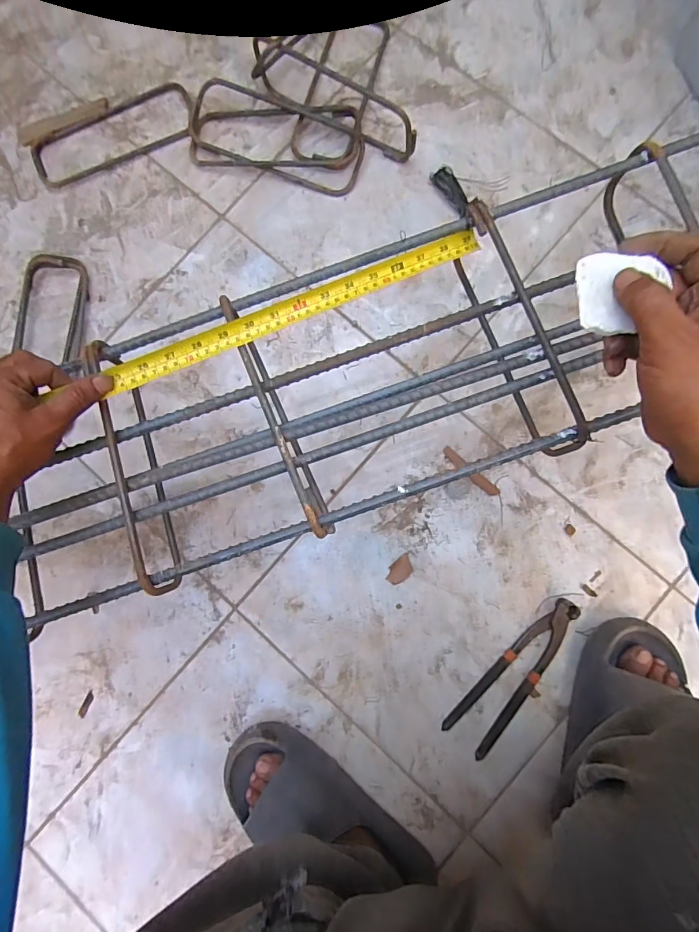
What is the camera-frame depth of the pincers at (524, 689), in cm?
54.3
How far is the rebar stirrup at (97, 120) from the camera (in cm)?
65.4
